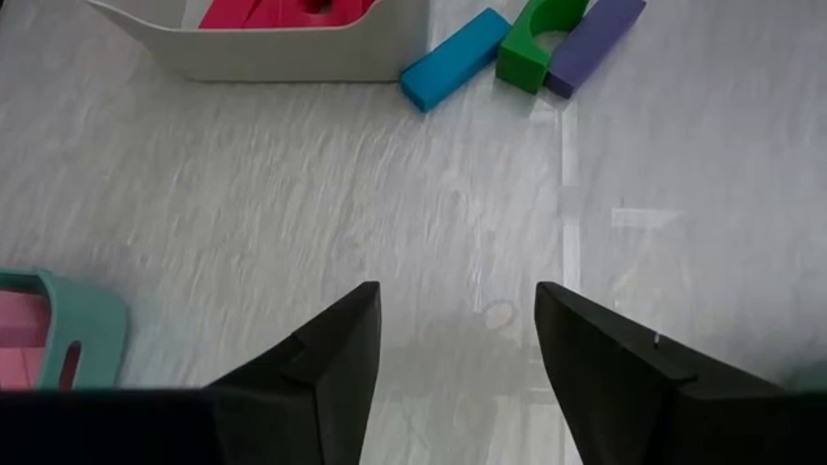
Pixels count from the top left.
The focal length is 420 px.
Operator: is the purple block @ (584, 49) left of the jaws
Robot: no
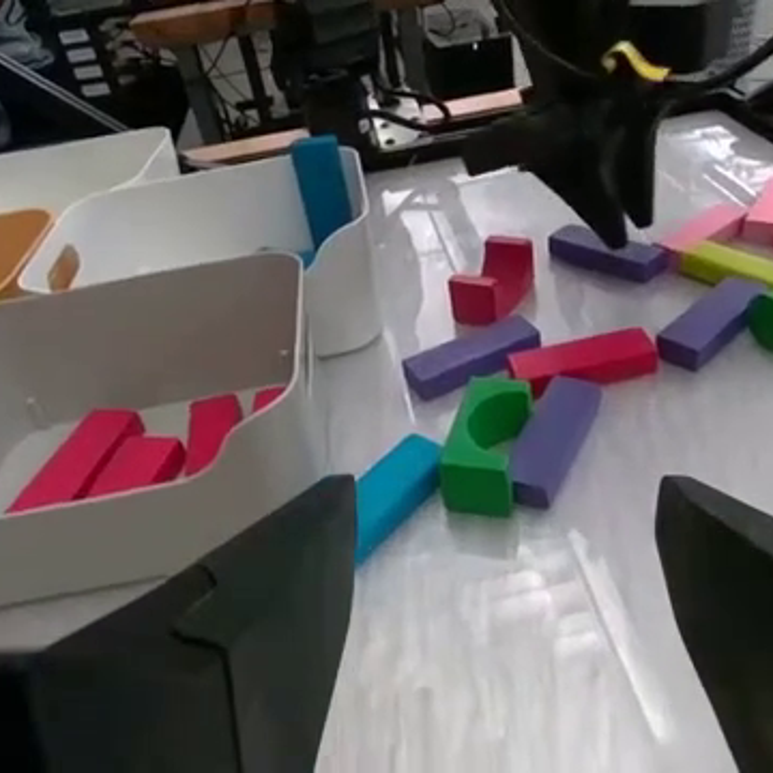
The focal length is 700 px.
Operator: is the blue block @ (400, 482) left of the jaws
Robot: yes
